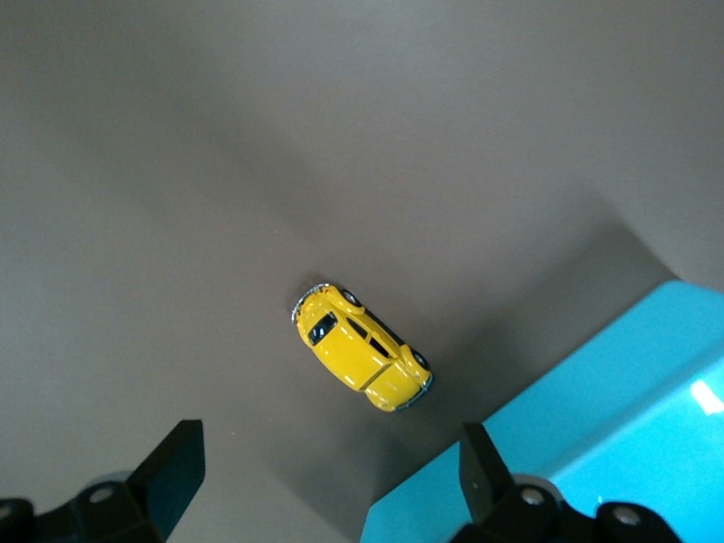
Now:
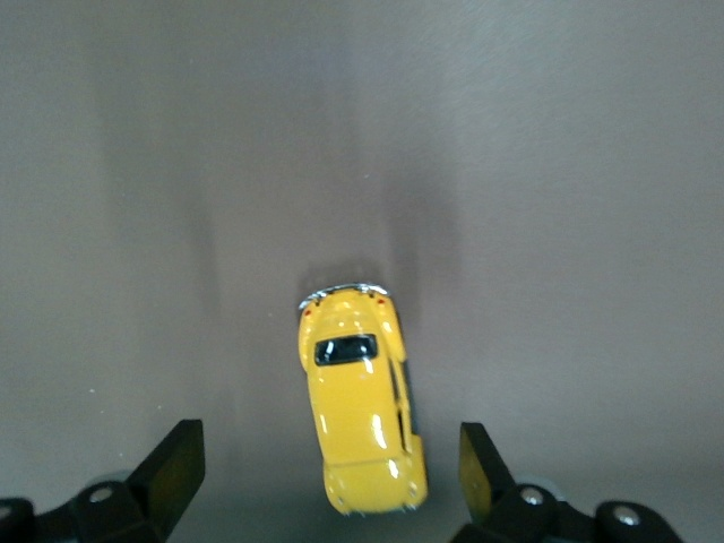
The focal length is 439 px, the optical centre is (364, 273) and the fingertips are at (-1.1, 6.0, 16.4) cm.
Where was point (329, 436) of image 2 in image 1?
[351, 378]
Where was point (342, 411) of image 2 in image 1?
[347, 360]
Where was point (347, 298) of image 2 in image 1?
[310, 300]
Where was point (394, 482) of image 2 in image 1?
[405, 377]
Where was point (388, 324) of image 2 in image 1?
[338, 299]
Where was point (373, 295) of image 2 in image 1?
[322, 290]
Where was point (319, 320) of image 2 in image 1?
[303, 321]
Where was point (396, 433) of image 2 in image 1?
[379, 354]
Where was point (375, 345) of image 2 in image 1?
[334, 316]
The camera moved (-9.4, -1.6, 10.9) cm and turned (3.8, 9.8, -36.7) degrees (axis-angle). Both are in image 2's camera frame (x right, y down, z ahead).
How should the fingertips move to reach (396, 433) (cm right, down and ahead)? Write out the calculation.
In image 1: (379, 354)
Lens distortion: small
Corrected for the turn = (379, 354) rotated by (-3.8, -9.8, 36.7) degrees = (246, 353)
Shift in x = 246 − 396 = -150 px
Pixels from centre = 246 − 364 = -118 px
Depth = (focal length × move right − pixels from centre × move ahead) ÷ shift = (439 × (-9.4) − (-118) × 10.9) ÷ (-150) = (-4126.6 − (-1286.2)) ÷ (-150) = -2840.4 ÷ (-150) = 18.9 cm
Right of the camera = (x − centre x) × depth ÷ focal length = (396 − 364) × 18.9 ÷ 439 = 1.4 cm
Down from the camera = (y − centre y) × depth ÷ focal length = (433 − 273) × 18.9 ÷ 439 = 6.9 cm
Offset = (right, down, depth) − fingertips = (1.4, 6.9, 18.9) − (-1.1, 6.0, 16.4) = (2.5, 0.9, 2.5) cm
Is that point where the fingertips would close? no
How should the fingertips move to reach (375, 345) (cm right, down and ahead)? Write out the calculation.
In image 1: (334, 316)
Lens distortion: small
Corrected for the turn = (334, 316) rotated by (-3.8, -9.8, 36.7) degrees = (232, 294)
Shift in x = 232 − 375 = -143 px
Pixels from centre = 232 − 364 = -132 px
Depth = (focal length × move right − pixels from centre × move ahead) ÷ shift = (439 × (-9.4) − (-132) × 10.9) ÷ (-143) = (-4126.6 − (-1438.8)) ÷ (-143) = -2687.8 ÷ (-143) = 18.8 cm
Right of the camera = (x − centre x) × depth ÷ focal length = (375 − 364) × 18.8 ÷ 439 = 0.5 cm
Down from the camera = (y − centre y) × depth ÷ focal length = (345 − 273) × 18.8 ÷ 439 = 3.1 cm
Offset = (right, down, depth) − fingertips = (0.5, 3.1, 18.8) − (-1.1, 6.0, 16.4) = (1.6, -2.9, 2.4) cm
Is that point where the fingertips would close? no
